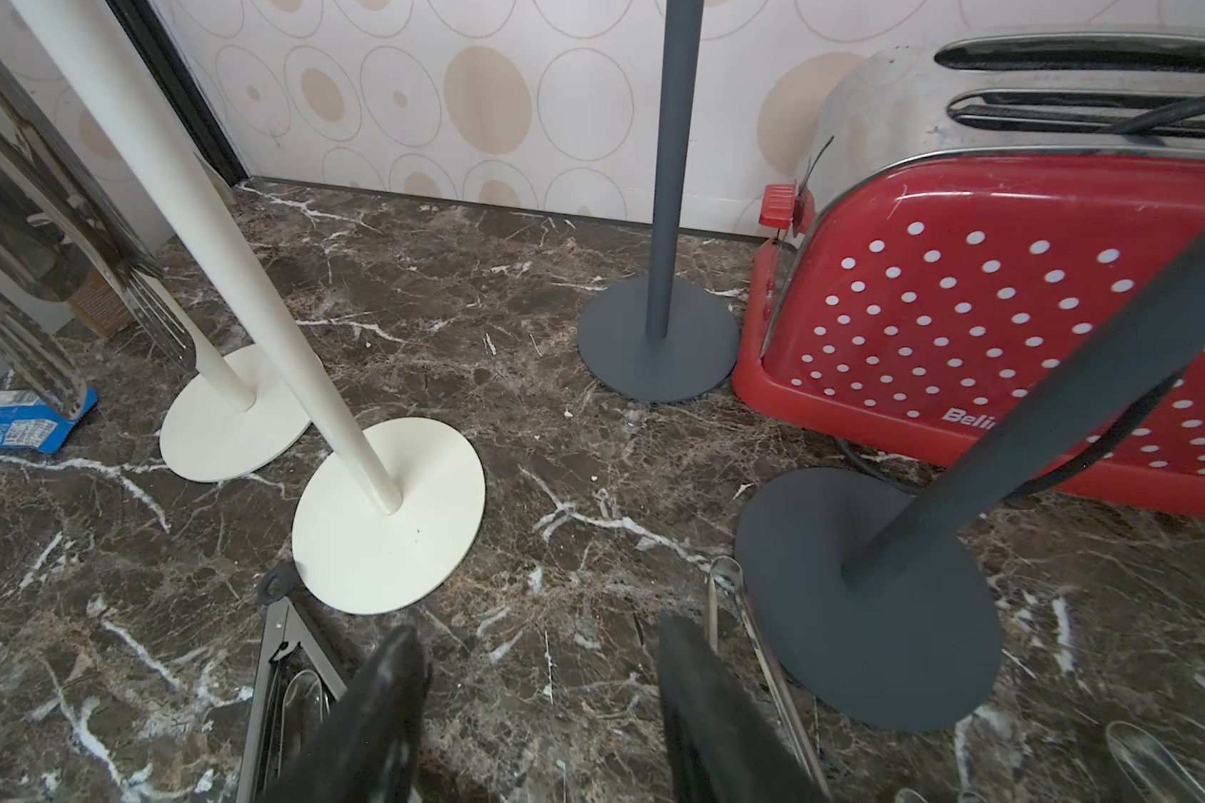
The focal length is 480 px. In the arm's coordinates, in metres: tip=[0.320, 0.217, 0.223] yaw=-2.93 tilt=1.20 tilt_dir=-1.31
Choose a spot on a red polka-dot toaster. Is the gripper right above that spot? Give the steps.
Red polka-dot toaster: at (978, 224)
Spot straight below the gripper: (587, 765)
Gap right in the picture ≈ 0.195 m
Gap up in the picture ≈ 0.169 m
Picture right, in the arm's axes = (cos(yaw), sin(yaw)) = (cos(-2.93), sin(-2.93)) = (-0.978, -0.210)
Picture up, in the arm's axes = (-sin(yaw), cos(yaw)) = (0.210, -0.978)
Move = gap right × picture right + gap up × picture up = 0.195 × (-0.978, -0.210) + 0.169 × (0.210, -0.978) = (-0.155, -0.206) m
Goal = tip + move = (0.320, 0.217) + (-0.155, -0.206) = (0.165, 0.011) m
Distance to move = √((-0.155)² + (-0.206)²) = 0.258 m
Lined up (within 0.02 m)? 0.258 ≥ 0.02, so no
